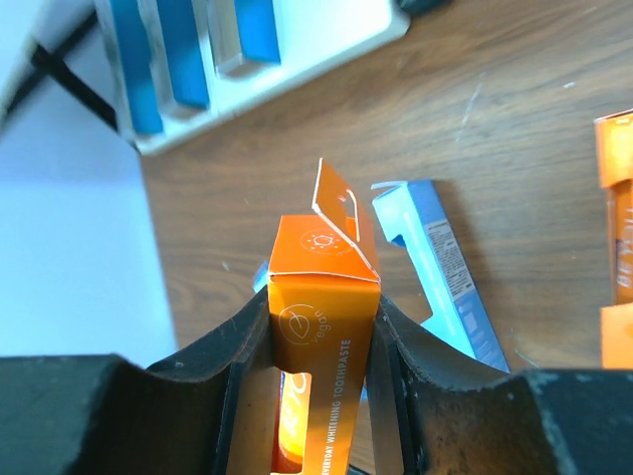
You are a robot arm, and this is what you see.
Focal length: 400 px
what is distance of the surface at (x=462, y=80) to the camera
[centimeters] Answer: I'd estimate 26.2 centimeters.
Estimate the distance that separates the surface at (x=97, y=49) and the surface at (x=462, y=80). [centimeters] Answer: I'd say 56.7 centimeters.
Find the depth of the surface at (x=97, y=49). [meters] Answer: The camera is 0.596 meters from the surface at (x=97, y=49).
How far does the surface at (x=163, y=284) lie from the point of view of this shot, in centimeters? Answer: Estimated at 70.4 centimeters.
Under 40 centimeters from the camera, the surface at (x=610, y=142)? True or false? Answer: true
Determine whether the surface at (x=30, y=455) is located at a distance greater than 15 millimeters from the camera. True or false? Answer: true
